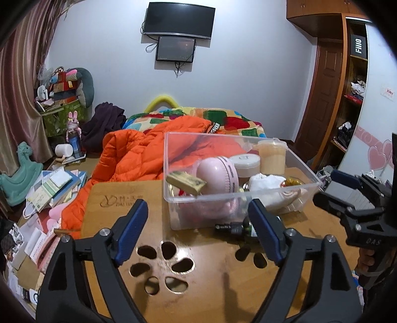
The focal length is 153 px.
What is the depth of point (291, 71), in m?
1.64
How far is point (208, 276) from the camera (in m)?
0.14
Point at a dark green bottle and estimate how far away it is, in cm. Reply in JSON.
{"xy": [238, 227], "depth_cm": 18.1}
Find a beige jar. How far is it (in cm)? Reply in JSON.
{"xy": [272, 159], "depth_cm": 26.9}
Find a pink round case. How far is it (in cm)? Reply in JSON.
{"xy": [218, 176], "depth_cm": 16.7}
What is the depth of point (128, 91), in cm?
147.0
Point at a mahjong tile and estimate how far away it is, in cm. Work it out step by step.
Pixel: (186, 182)
Opposite edges: (168, 174), (201, 190)
Span in pixels = sqrt((201 - 168)**2 + (190 - 174)**2) = 37 px
Actual span ~ 4.0 cm
Distance = focal length * actual span / span in pixels = 153 * 4.0 / 37 = 16.5 cm
